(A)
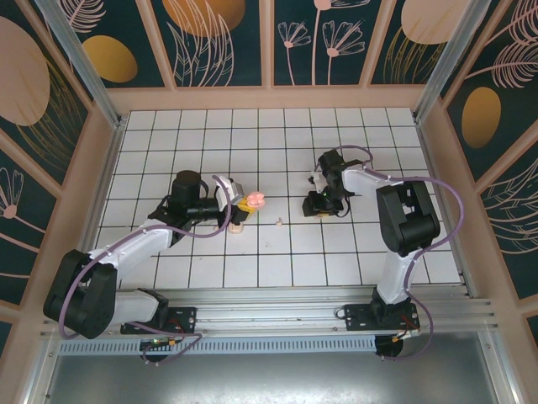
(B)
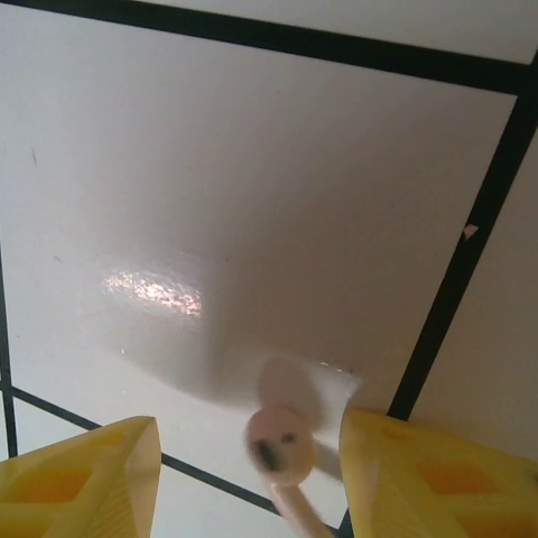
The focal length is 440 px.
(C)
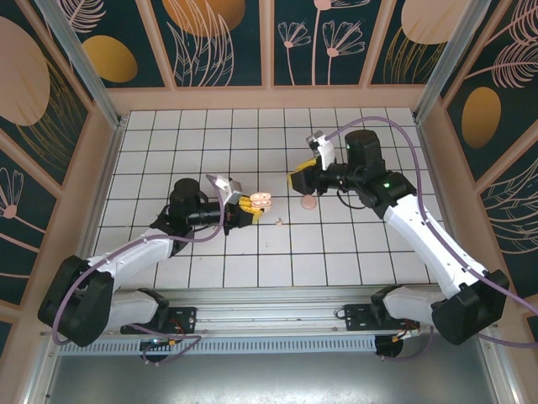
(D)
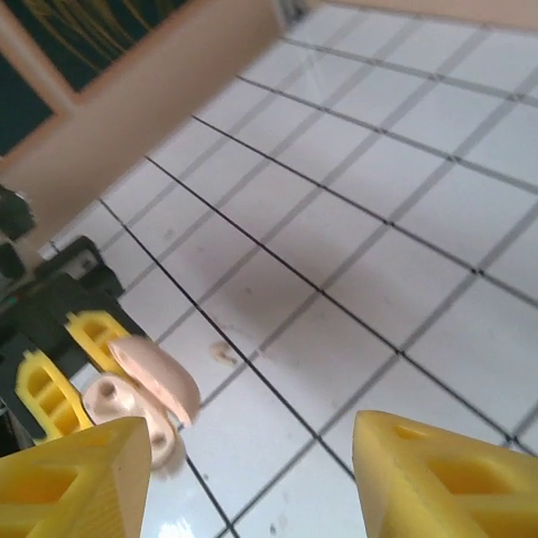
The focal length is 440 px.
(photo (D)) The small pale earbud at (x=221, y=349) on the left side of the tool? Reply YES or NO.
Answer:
YES
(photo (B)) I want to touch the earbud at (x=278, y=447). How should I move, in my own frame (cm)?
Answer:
0.7 cm right, 0.5 cm down, 0.2 cm forward
